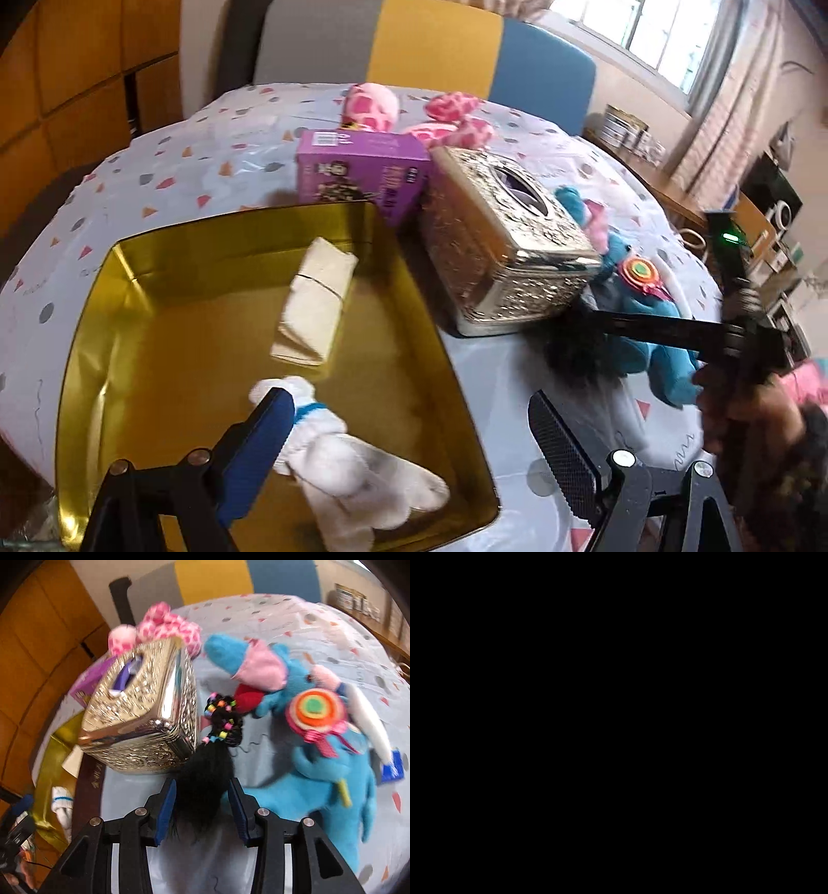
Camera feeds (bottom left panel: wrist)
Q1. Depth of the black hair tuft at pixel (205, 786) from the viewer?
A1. 0.141 m

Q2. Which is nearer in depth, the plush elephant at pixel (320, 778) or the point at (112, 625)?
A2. The plush elephant at pixel (320, 778)

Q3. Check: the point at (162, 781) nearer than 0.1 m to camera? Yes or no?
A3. No

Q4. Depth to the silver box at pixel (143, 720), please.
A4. 0.104 m

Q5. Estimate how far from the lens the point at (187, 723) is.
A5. 0.140 m

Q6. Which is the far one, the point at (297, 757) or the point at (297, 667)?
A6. The point at (297, 667)

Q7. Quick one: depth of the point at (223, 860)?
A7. 0.121 m

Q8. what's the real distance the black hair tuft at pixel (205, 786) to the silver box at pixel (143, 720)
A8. 0.081 m

